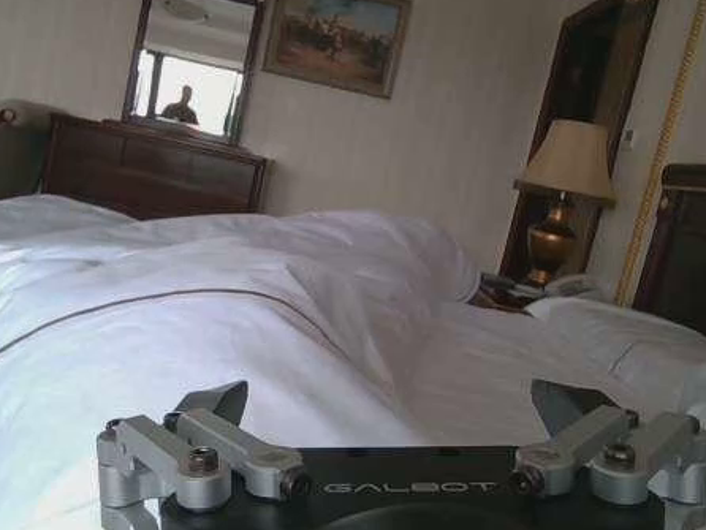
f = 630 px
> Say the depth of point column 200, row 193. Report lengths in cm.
336.4 cm.
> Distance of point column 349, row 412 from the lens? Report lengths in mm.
394 mm.
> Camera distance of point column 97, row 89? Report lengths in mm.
3695 mm.
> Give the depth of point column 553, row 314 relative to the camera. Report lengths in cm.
195.3 cm.
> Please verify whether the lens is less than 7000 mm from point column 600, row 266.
Yep.
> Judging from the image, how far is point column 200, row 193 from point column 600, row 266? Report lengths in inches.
80.7 in.
